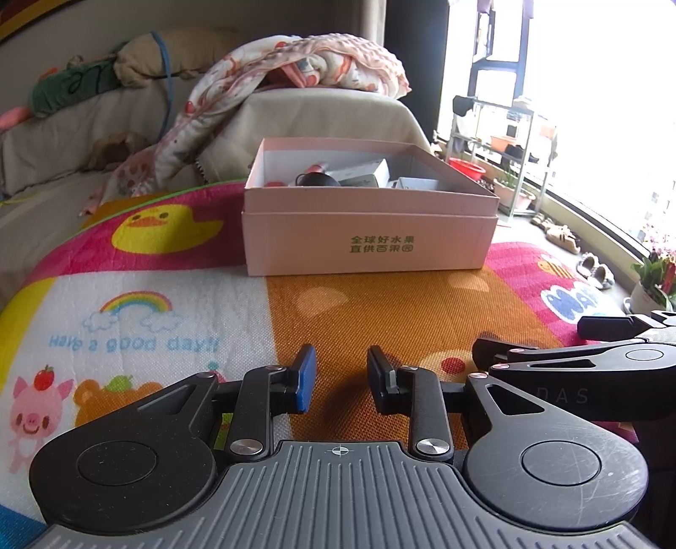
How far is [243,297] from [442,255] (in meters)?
0.15

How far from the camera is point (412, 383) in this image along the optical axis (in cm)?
9.1

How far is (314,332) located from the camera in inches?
7.34

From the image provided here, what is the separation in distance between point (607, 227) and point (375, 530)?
7.149 feet

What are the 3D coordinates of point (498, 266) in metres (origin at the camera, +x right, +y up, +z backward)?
(0.146, 0.011, -0.264)

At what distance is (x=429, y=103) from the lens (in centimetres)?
92.7

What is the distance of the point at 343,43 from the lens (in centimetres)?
39.2

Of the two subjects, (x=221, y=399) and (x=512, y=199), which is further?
(x=512, y=199)

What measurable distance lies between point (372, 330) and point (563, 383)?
0.384ft

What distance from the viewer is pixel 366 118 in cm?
42.2

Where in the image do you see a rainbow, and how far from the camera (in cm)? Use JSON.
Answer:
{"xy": [135, 302], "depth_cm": 18.9}

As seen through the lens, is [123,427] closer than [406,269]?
Yes

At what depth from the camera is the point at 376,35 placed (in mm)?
620

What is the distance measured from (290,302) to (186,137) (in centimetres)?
37.0

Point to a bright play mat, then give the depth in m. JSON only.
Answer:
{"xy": [380, 313], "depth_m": 0.205}

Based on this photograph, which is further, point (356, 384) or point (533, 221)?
point (533, 221)

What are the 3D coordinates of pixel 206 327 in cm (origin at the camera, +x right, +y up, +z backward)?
(-8.1, -3.0, -18.1)

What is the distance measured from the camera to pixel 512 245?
0.992 ft

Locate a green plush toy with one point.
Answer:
[72,91]

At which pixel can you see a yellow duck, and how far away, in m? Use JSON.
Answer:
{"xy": [165, 226], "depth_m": 0.287}

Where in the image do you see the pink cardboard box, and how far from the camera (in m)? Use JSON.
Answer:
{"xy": [368, 243], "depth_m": 0.225}

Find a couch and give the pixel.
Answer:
(64, 139)

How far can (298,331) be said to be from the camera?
186 millimetres
